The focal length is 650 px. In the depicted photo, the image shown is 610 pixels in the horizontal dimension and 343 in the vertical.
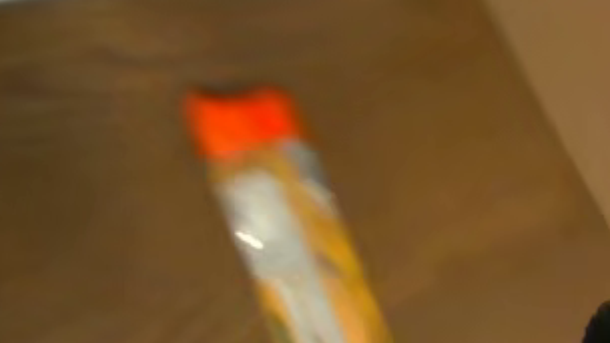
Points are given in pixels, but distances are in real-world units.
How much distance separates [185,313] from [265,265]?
0.241 feet

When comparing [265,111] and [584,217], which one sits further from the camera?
[584,217]

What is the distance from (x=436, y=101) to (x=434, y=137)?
0.04 meters

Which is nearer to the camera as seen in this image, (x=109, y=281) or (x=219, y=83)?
(x=109, y=281)

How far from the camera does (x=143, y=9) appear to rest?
22.84 inches

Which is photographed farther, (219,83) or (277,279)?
(219,83)

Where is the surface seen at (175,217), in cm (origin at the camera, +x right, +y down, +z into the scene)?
(-10.7, 3.7, 52.8)

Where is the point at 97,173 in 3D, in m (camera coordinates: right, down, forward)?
(-0.172, 0.002, 0.523)

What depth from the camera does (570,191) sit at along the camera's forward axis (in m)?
0.62

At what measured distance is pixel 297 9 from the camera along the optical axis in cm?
61.9

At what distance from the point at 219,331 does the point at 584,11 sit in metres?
0.40

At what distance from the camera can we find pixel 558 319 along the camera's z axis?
581 millimetres

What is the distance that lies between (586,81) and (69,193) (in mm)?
449

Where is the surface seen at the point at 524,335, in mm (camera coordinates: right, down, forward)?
(178, 134, 570)

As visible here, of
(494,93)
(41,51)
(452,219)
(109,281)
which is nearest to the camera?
(109,281)

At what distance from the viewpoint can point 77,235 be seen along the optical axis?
50.3 centimetres

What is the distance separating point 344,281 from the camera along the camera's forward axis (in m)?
0.51

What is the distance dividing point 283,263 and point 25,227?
0.20 meters

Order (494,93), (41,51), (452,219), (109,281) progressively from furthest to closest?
(494,93) → (452,219) → (41,51) → (109,281)

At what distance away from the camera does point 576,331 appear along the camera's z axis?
582 millimetres

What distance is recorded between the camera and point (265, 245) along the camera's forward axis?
0.51 metres

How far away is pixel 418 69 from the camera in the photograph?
2.066 feet

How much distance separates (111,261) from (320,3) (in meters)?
0.31
